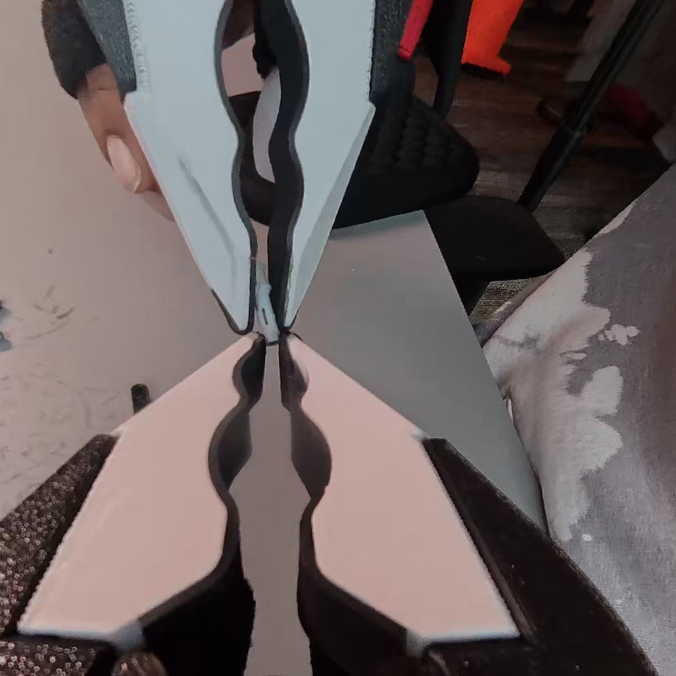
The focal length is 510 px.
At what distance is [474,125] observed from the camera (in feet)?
6.833

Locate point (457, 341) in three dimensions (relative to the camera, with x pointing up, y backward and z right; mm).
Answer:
(-5, -275, 59)

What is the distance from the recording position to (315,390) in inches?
4.35

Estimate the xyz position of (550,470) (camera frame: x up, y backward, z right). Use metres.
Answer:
(-0.058, -0.219, 0.087)

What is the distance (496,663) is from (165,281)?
9.09 inches

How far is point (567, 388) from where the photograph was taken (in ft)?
0.786

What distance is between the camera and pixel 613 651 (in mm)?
63

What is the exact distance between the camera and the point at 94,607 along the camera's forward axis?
0.194 feet

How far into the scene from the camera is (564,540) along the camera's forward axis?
201 mm

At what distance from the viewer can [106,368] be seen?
0.211m

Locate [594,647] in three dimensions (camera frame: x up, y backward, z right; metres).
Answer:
(-0.039, -0.063, 0.031)

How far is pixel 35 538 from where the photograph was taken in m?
0.068

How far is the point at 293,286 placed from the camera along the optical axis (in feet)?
0.474
